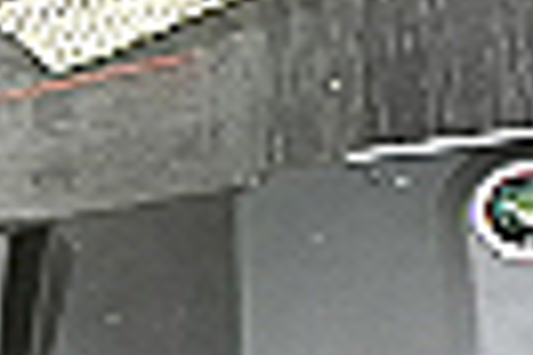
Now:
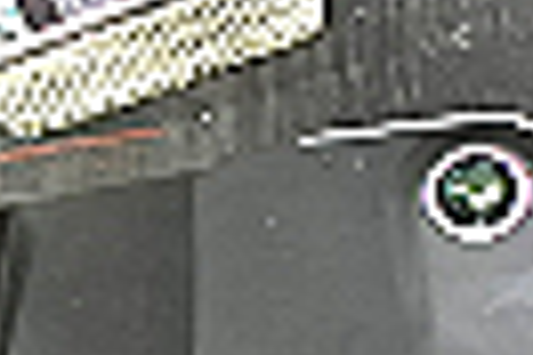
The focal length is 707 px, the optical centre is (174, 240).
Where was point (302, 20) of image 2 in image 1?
out of view
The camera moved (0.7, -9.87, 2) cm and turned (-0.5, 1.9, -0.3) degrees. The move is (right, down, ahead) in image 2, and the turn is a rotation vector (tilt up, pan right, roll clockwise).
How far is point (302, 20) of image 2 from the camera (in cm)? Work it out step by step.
Match in image 1: out of view, so can't triangulate
Depth by eye ≈ 71.1 cm
